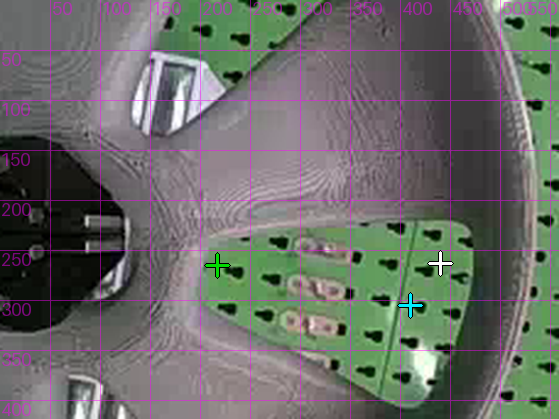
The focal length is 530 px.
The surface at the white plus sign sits 69 cm from the camera.
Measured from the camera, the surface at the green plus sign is 71 cm away.
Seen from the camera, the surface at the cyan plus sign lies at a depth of 70 cm.
